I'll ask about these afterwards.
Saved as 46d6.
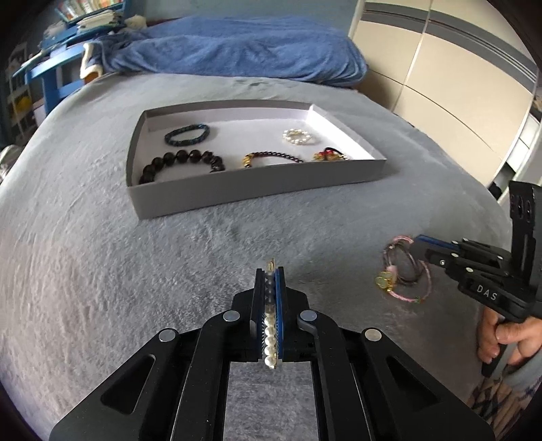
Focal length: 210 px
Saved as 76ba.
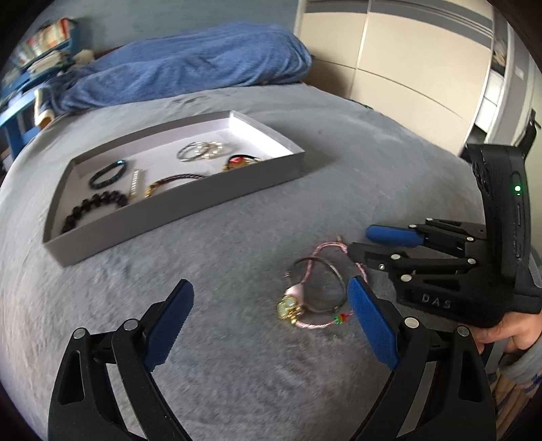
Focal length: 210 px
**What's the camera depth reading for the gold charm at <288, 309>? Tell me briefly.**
Depth: 132 millimeters.

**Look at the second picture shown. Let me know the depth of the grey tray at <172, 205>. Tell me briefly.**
Its depth is about 167 millimeters.

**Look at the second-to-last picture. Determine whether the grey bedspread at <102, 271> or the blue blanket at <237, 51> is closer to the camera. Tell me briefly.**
Looks like the grey bedspread.

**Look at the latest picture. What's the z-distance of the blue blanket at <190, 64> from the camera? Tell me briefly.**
Looks like 669 millimeters.

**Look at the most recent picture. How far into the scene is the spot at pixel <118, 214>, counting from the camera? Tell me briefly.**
135 millimeters or so.

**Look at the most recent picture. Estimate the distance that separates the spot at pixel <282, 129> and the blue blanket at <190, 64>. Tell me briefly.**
I get 701 millimeters.

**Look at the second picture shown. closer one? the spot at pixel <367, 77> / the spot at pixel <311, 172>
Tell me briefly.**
The spot at pixel <311, 172> is in front.

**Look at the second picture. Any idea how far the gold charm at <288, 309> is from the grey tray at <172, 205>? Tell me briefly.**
~127 millimeters

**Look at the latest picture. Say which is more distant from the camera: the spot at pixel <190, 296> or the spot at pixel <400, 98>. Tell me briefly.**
It would be the spot at pixel <400, 98>.

